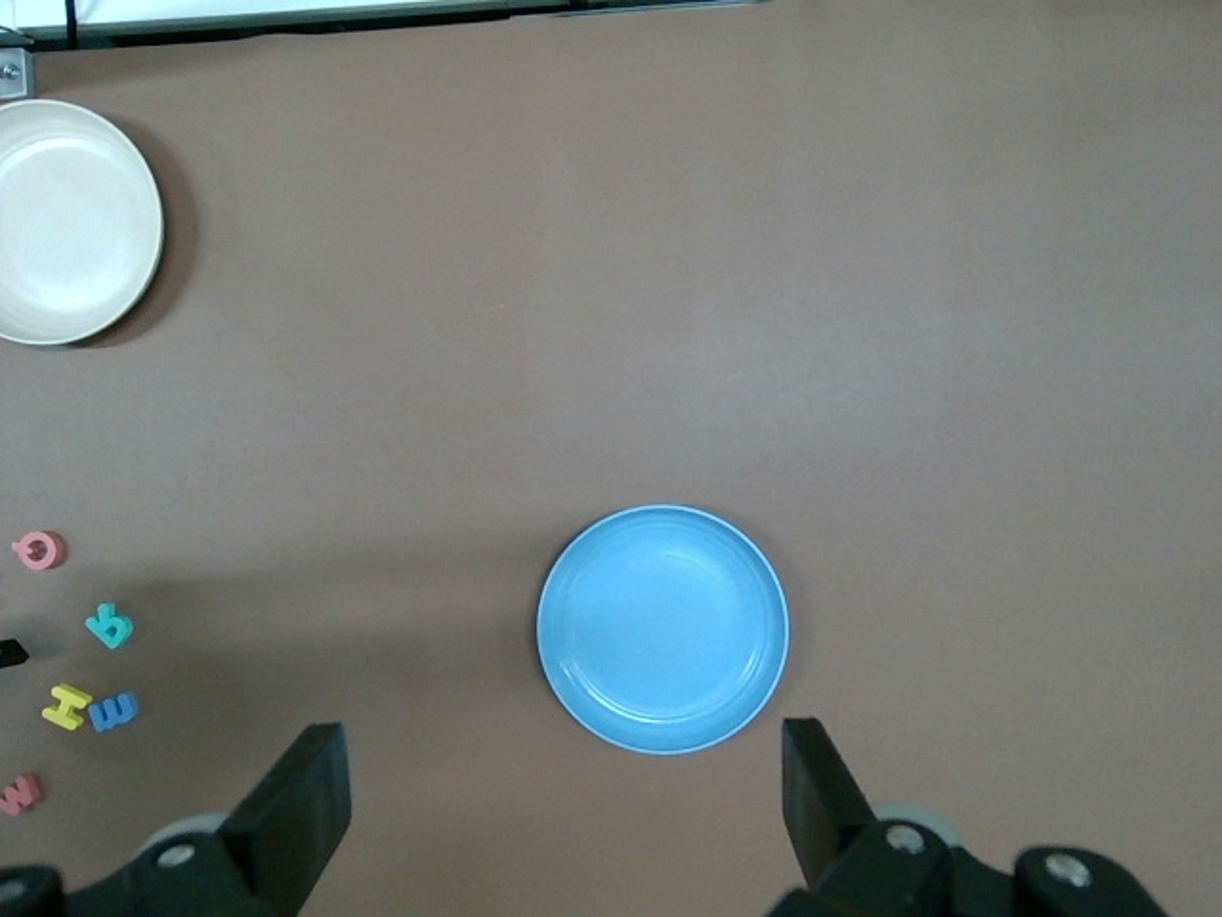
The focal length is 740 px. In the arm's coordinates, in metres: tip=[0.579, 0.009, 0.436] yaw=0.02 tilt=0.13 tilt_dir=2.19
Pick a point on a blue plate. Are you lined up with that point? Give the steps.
Blue plate: at (663, 619)
Where the gripper would land: (635, 530)
Offset right in the picture ≈ 0.021 m
Offset up in the picture ≈ -0.073 m
Picture right, in the arm's axes = (cos(yaw), sin(yaw)) = (cos(0.02), sin(0.02)) = (1.000, 0.020)
Picture up, in the arm's axes = (-sin(yaw), cos(yaw)) = (-0.020, 1.000)
Move = offset right × picture right + offset up × picture up = 0.021 × (1.000, 0.020) + (-0.073) × (-0.020, 1.000) = (0.022, -0.073) m
Target = tip + move = (0.579, 0.009) + (0.022, -0.073) = (0.601, -0.064) m
Distance to move = √(0.022² + (-0.073)²) = 0.076 m
Lined up (within 0.02 m)? 0.076 ≥ 0.02, so no
